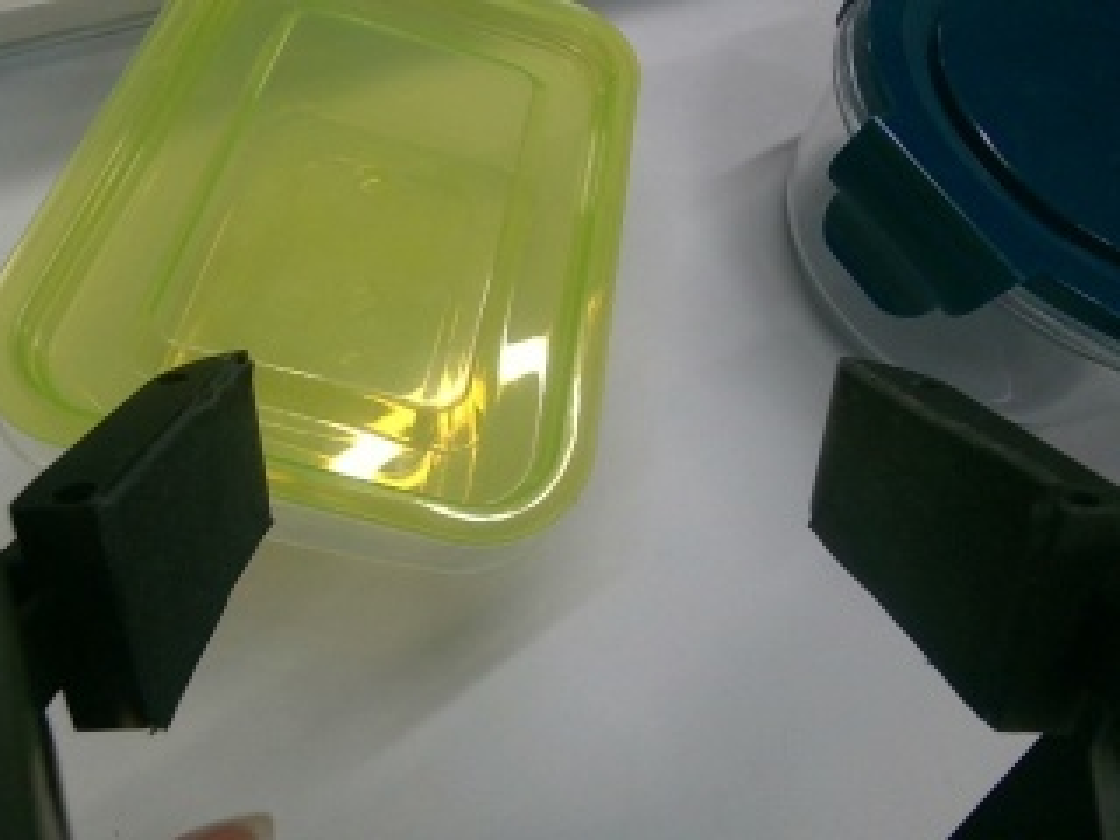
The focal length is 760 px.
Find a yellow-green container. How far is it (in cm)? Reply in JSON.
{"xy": [327, 246], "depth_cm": 20.9}
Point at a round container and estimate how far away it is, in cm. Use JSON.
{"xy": [1048, 194], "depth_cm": 17.2}
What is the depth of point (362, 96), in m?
0.24
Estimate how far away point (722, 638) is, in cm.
18.2
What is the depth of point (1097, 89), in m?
0.20
